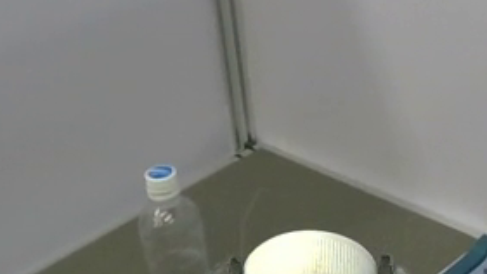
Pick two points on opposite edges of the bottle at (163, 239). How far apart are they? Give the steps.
True size ≈ 6.0 cm
Edge pixels: (143, 243), (202, 232)
Size in pixels = sqrt((202 - 143)^2 + (243 - 232)^2) = 60 px
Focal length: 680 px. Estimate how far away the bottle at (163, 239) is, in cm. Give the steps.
Depth = focal length * true size / size in pixels = 680 * 6.0 / 60 = 68.0 cm
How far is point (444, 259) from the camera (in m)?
0.857
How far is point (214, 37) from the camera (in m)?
1.071
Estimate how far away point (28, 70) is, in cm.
86.1
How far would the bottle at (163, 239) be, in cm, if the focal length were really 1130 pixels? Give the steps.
Depth = focal length * true size / size in pixels = 1130 * 6.0 / 60 = 113.0 cm
